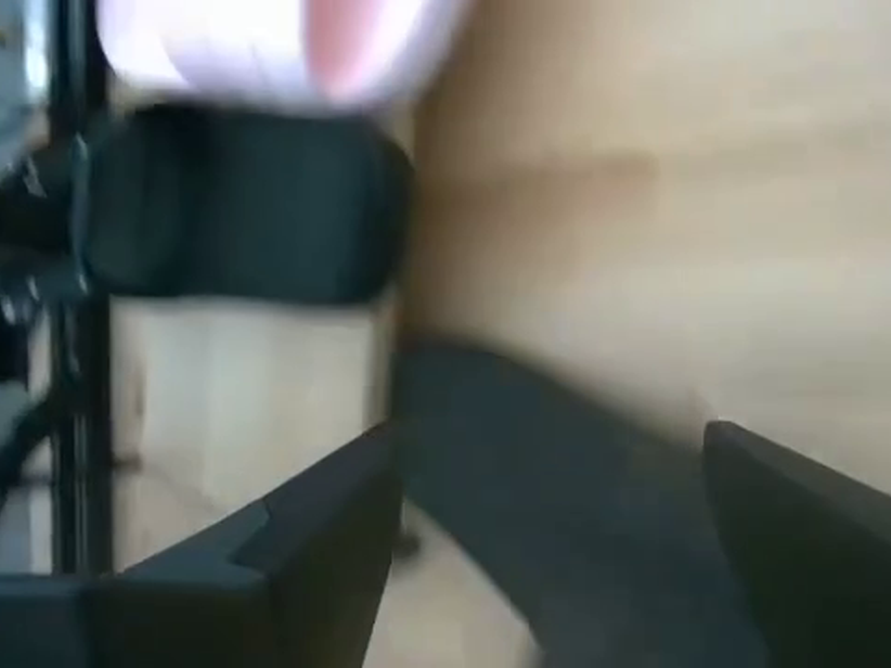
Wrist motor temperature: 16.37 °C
(1) Along the direction of approach, how far does the spot near (494, 427) lie ahead of the tips?
Solution: 13.4 centimetres
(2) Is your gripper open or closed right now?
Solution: It is open.
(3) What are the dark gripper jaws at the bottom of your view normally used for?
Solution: They are used for grasping and holding objects.
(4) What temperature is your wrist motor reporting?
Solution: 16.37 °C
(5) how much to nudge the hand left or right for the spot near (494, 427)
Solution: 1.7 centimetres to the left
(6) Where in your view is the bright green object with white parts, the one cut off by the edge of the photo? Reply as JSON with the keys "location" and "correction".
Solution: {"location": "top edge, left of centre", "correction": "The object there is pink and white, not bright green."}
